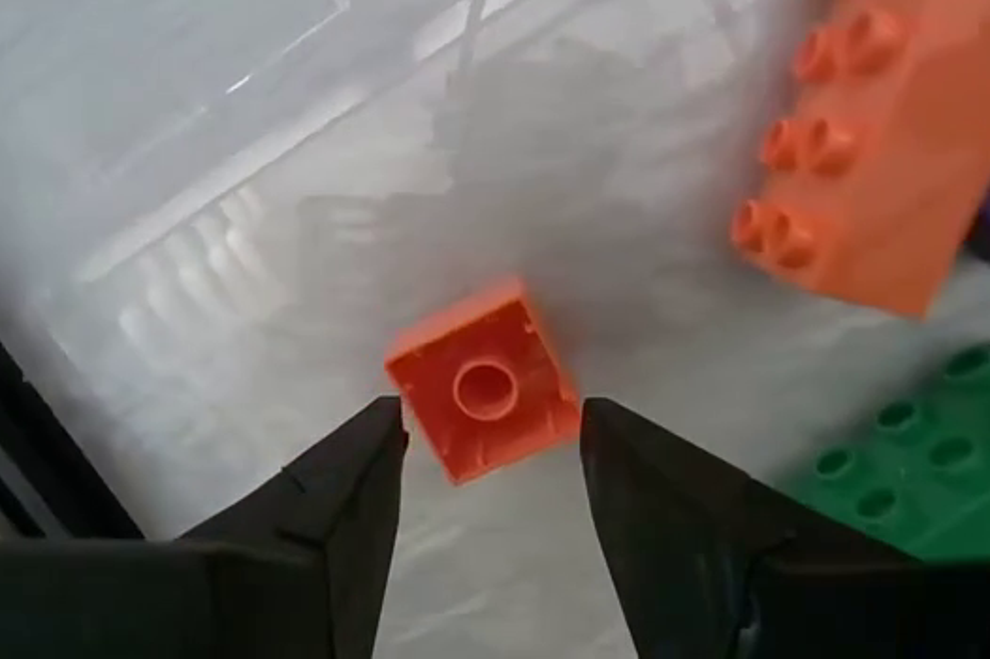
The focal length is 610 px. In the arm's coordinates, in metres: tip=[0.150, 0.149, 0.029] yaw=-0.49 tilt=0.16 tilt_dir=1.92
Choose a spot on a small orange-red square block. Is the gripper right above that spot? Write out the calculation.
Small orange-red square block: pixel (482, 381)
Going straight down, the gripper lands at: (478, 403)
Offset right in the picture: about 0.001 m
Offset up in the picture: about 0.004 m
Picture right, in the arm's axes = (cos(yaw), sin(yaw)) = (cos(-0.49), sin(-0.49)) = (0.882, -0.471)
Picture up, in the arm's axes = (-sin(yaw), cos(yaw)) = (0.471, 0.882)
Move = offset right * picture right + offset up * picture up = 0.001 * (0.882, -0.471) + 0.004 * (0.471, 0.882) = (0.003, 0.003) m
New position = tip + move = (0.150, 0.149) + (0.003, 0.003) = (0.153, 0.152) m
Distance to move = sqrt(0.003^2 + 0.003^2) = 0.004 m
Lined up (within 0.02 m)? 0.004 < 0.02, so yes
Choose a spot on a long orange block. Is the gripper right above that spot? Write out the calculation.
Long orange block: pixel (885, 151)
Going straight down, the gripper lands at: (478, 403)
Offset right in the picture: about 0.064 m
Offset up in the picture: about 0.049 m
Picture right, in the arm's axes = (cos(yaw), sin(yaw)) = (cos(-0.49), sin(-0.49)) = (0.882, -0.471)
Picture up, in the arm's axes = (-sin(yaw), cos(yaw)) = (0.471, 0.882)
Move = offset right * picture right + offset up * picture up = 0.064 * (0.882, -0.471) + 0.049 * (0.471, 0.882) = (0.080, 0.013) m
New position = tip + move = (0.150, 0.149) + (0.080, 0.013) = (0.230, 0.162) m
Distance to move = sqrt(0.080^2 + 0.013^2) = 0.081 m
Lined up (within 0.02 m)? 0.081 >= 0.02, so no
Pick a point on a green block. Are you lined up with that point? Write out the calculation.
Green block: pixel (923, 473)
Going straight down, the gripper lands at: (478, 403)
Offset right in the picture: about 0.088 m
Offset up in the picture: about -0.011 m
Picture right, in the arm's axes = (cos(yaw), sin(yaw)) = (cos(-0.49), sin(-0.49)) = (0.882, -0.471)
Picture up, in the arm's axes = (-sin(yaw), cos(yaw)) = (0.471, 0.882)
Move = offset right * picture right + offset up * picture up = 0.088 * (0.882, -0.471) + (-0.011) * (0.471, 0.882) = (0.072, -0.051) m
New position = tip + move = (0.150, 0.149) + (0.072, -0.051) = (0.222, 0.098) m
Distance to move = sqrt(0.072^2 + (-0.051)^2) = 0.088 m
Lined up (within 0.02 m)? 0.088 >= 0.02, so no
